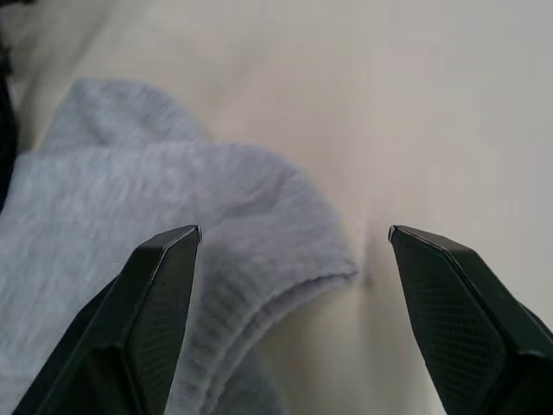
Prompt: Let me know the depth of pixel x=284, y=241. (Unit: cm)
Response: 11.0

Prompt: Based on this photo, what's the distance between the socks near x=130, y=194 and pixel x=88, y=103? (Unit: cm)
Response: 7.4

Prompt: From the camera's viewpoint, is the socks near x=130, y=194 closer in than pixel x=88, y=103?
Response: yes

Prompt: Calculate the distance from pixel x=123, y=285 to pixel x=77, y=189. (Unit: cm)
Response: 9.5

